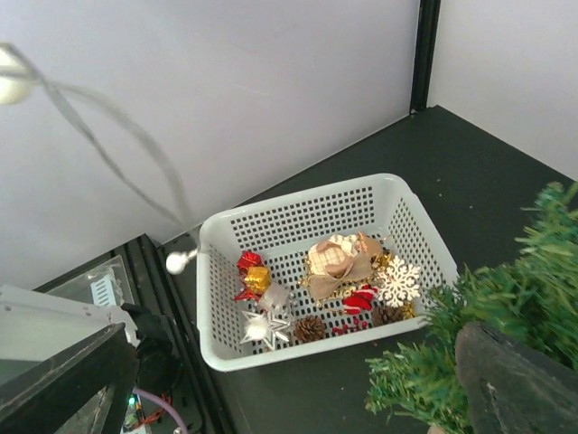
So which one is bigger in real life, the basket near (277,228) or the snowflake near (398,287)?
the basket

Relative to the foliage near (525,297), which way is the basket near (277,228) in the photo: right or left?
left

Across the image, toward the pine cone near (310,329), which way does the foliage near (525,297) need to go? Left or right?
left

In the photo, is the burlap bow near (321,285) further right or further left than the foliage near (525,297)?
left

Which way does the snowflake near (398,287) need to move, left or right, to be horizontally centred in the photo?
left

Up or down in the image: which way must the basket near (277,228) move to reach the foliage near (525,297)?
down

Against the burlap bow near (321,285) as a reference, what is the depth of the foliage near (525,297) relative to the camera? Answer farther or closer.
closer

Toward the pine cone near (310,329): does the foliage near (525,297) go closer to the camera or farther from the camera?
farther

